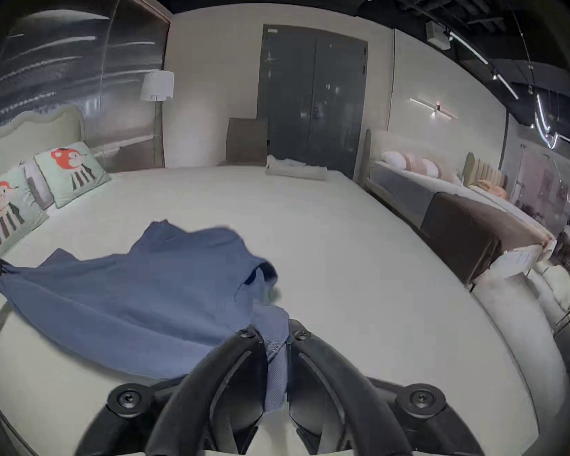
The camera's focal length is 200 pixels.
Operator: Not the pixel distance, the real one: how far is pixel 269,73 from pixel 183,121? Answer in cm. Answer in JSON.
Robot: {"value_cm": 131}
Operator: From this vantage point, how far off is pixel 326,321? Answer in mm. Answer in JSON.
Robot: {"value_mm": 239}
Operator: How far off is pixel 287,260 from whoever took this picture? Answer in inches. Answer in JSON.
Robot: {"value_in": 14}
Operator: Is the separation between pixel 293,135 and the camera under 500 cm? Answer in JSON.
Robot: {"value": true}
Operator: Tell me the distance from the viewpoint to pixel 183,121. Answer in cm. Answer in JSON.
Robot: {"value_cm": 218}
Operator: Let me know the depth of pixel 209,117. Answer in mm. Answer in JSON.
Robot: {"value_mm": 2224}
